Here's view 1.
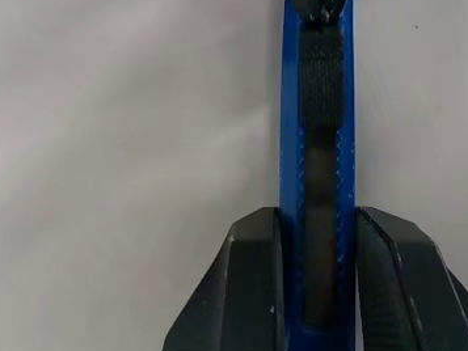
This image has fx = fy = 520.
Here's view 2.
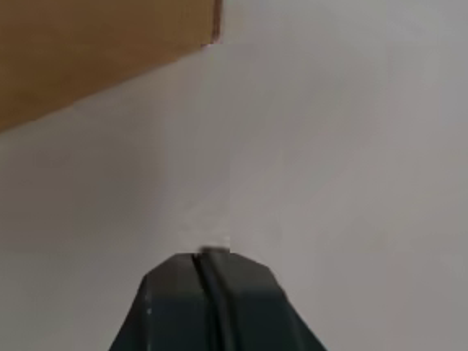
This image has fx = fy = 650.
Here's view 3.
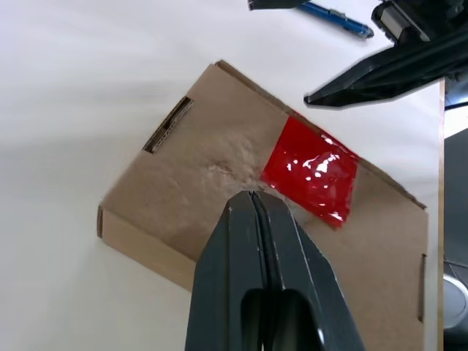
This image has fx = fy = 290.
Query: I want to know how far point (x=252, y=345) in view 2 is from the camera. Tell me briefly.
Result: Its depth is about 2.6 inches.
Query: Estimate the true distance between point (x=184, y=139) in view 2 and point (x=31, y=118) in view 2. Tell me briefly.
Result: I get 2.2 inches.
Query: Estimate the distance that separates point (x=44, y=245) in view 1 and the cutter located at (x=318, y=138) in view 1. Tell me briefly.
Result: 2.3 inches or so.
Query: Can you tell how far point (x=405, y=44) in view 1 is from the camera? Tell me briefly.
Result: 4.7 inches or so.
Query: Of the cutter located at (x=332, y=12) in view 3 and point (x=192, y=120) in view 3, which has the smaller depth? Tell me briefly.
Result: Point (x=192, y=120) in view 3, by the look of it.
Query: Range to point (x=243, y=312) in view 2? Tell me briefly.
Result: Looks like 2.7 inches.
